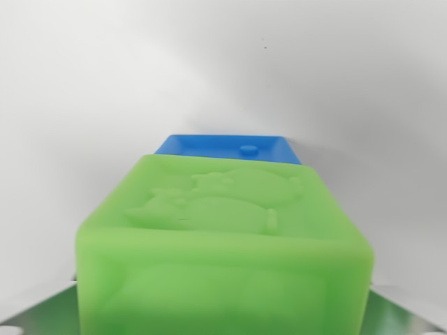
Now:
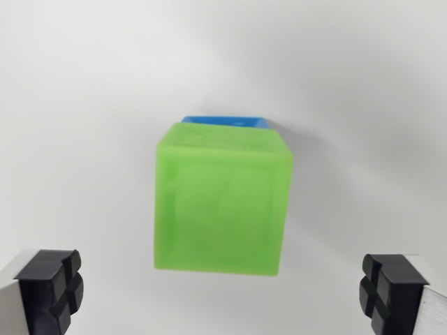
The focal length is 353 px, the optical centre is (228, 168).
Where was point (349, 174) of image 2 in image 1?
[407, 218]
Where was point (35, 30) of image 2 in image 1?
out of view
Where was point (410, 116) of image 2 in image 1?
out of view
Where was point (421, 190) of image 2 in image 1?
out of view
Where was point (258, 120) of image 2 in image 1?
[276, 140]
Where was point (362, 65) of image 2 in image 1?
[432, 59]
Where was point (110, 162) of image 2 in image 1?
[61, 202]
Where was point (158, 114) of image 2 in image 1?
[130, 132]
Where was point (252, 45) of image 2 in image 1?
[268, 30]
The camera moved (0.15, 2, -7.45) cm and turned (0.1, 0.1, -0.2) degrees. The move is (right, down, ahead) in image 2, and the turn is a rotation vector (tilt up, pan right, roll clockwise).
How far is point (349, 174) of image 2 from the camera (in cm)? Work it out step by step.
Match in image 1: (407, 218)
Lens distortion: small
Without the rotation = (407, 218) rotated by (-0.1, -0.1, 0.2) degrees = (406, 219)
Disparity in x = 406 - 349 = 57 px
Pixels from centre = 406 - 228 = 178 px
Depth = (focal length * move right - pixels from centre * move ahead) / disparity = (353 * 0.15 - 178 * (-7.45)) / 57 = (52.95 - (-1326.1)) / 57 = 1379.05 / 57 = 24.2 cm
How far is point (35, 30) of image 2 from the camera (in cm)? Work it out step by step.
Match in image 1: out of view, so can't triangulate
Estimated depth ≈ 22.1 cm
